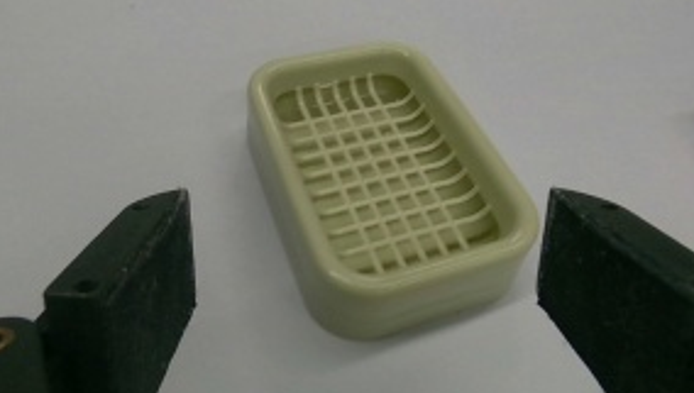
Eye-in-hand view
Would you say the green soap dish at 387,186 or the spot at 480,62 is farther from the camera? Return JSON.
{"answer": "spot at 480,62"}
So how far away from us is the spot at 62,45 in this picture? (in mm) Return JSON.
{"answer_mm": 275}
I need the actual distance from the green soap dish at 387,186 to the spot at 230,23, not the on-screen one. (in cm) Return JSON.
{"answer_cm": 15.3}
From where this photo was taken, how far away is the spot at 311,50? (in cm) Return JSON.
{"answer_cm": 29.1}
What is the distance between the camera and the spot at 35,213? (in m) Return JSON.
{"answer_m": 0.208}
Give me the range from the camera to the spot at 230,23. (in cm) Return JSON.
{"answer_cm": 29.9}
